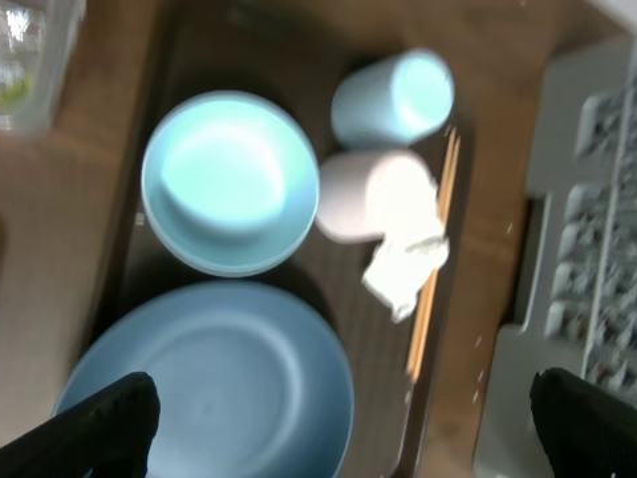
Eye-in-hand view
For the black tray at pixel (232, 45), give the up-or-down offset from the gripper's boresight in the wrist image.

61 mm up

What depth does the camera see the black tray at pixel (232, 45) at?

335 mm

What is the remaining forward travel for the fingers to reach the light-blue bowl at pixel (230, 181)?

250 mm

How far do I shift left or right to line up with the light-blue bowl at pixel (230, 181)?

91 mm left

What left-right shift would put the TCP in line with the black tray at pixel (232, 45)?

89 mm left

